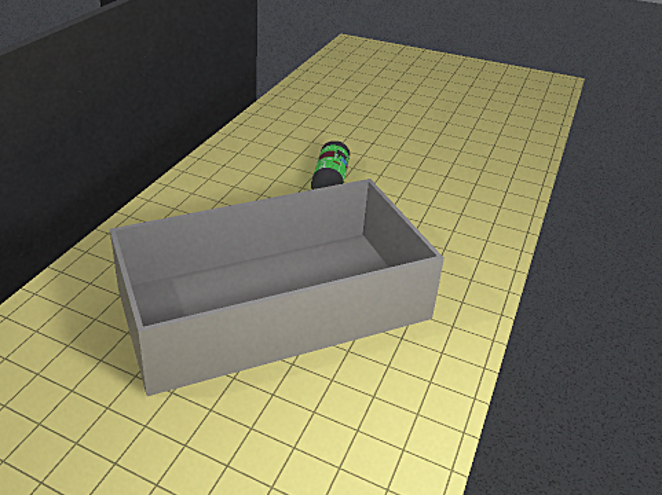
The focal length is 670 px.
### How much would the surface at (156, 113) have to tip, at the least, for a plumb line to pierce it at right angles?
90°

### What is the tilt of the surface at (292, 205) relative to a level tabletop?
90°

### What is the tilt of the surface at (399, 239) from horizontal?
90°

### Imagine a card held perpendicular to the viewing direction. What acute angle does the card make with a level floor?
52°

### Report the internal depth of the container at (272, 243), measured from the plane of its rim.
8.5 centimeters

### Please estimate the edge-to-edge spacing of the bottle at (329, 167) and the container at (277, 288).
5.2 centimeters

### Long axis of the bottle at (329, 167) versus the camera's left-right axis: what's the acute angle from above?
82°

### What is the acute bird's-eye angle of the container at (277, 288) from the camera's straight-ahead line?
62°

